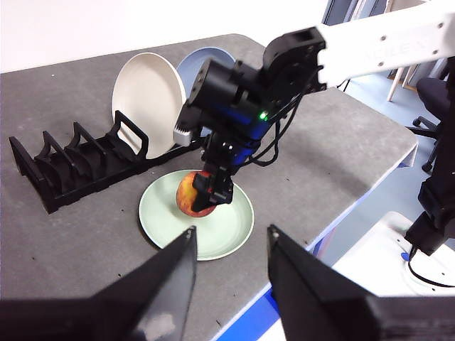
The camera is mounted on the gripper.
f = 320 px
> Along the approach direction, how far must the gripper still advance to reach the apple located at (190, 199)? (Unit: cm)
about 35.8 cm
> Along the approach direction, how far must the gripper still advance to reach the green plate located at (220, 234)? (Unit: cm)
about 37.6 cm
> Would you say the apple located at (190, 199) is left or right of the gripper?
left
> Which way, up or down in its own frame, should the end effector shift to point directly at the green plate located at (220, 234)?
down
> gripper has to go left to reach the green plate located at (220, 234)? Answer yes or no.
yes
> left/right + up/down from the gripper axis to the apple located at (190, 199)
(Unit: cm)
left by 6.7 cm; down by 15.0 cm
